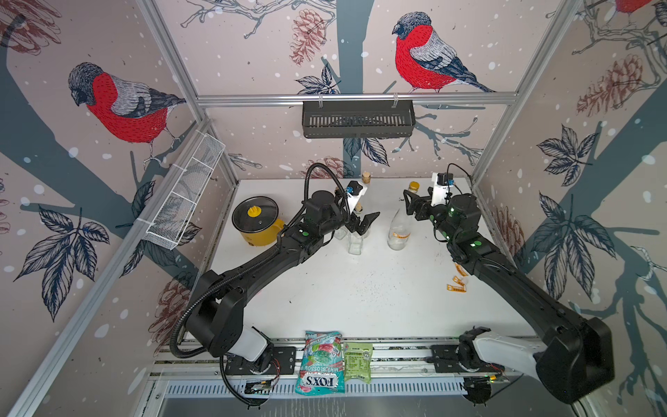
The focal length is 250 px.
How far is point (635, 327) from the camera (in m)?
0.574
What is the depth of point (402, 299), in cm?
87.3
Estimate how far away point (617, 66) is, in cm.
58.3
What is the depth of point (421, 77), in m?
0.914
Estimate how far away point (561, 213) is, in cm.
74.4
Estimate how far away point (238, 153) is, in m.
1.155
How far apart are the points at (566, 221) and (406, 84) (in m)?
0.669
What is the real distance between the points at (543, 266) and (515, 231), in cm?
17.0
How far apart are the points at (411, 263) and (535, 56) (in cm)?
81.9
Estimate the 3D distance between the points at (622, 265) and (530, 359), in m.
0.347
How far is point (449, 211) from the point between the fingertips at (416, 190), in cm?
19.3
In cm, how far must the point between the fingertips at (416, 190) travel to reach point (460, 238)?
22.5
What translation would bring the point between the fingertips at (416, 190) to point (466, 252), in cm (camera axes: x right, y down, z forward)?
5.1, 14.8, -21.2
